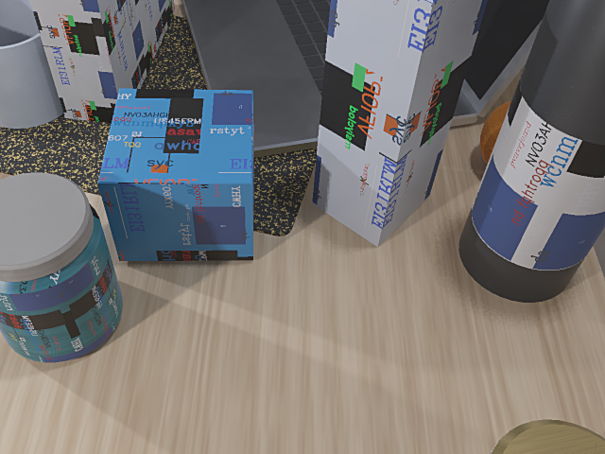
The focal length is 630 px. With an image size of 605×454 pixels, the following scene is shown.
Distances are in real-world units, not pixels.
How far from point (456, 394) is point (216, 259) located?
0.638 feet

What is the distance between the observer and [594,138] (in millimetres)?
348

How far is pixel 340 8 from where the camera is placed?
380 mm

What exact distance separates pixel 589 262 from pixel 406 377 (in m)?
0.19

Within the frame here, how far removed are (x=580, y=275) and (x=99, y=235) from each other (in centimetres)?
35.4

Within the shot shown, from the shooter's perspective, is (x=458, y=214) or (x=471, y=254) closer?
(x=471, y=254)

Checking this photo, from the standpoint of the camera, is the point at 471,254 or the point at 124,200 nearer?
the point at 124,200

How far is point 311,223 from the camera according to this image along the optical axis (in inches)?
19.95

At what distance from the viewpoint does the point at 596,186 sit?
37.4 cm

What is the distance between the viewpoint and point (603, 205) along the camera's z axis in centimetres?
39.0

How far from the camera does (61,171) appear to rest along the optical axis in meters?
0.53

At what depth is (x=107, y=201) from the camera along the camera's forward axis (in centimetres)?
42.0

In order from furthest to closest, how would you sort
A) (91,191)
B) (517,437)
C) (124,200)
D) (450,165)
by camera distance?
(450,165)
(91,191)
(124,200)
(517,437)

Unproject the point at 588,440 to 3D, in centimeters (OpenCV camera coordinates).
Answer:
(12.9, 9.6, 28.6)

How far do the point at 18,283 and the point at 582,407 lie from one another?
35.8 centimetres

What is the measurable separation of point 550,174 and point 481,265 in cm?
10.7

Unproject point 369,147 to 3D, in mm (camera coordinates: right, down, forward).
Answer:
(46, -55, 434)

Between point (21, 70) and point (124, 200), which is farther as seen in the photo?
point (21, 70)

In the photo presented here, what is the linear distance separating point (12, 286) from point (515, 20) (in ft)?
1.50

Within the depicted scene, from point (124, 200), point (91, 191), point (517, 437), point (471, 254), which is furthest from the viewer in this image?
point (91, 191)

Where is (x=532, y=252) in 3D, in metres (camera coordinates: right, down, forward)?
(0.155, 0.017, 0.425)

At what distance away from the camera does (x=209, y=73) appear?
604 mm

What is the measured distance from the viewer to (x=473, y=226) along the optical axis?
46.2 centimetres
